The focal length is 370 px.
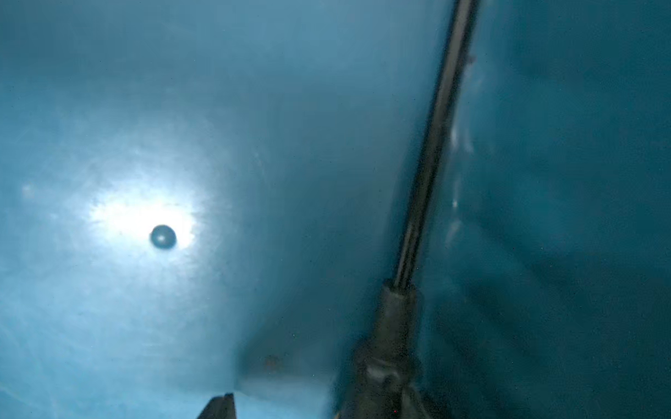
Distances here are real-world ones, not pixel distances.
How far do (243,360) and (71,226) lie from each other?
56 mm

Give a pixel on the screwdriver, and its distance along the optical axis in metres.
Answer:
(436, 138), 0.091 metres

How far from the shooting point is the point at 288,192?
0.302 feet

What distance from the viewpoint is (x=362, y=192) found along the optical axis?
9.4cm

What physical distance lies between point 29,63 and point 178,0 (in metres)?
0.034

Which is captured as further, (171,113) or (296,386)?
(296,386)

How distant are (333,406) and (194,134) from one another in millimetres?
85

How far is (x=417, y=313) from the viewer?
0.322ft

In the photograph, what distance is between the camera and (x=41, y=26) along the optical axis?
7.3cm

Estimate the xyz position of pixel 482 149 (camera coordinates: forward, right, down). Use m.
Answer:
(0.090, 0.034, -0.013)

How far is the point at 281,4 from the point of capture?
77mm

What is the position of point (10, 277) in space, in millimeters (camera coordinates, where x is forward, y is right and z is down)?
(89, -83, 16)

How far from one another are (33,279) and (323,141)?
81mm

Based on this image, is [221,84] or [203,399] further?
[203,399]

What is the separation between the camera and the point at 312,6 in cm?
7.8

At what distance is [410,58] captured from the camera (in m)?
0.085

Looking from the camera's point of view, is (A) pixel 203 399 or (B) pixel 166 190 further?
(A) pixel 203 399

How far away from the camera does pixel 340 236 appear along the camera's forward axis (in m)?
0.098
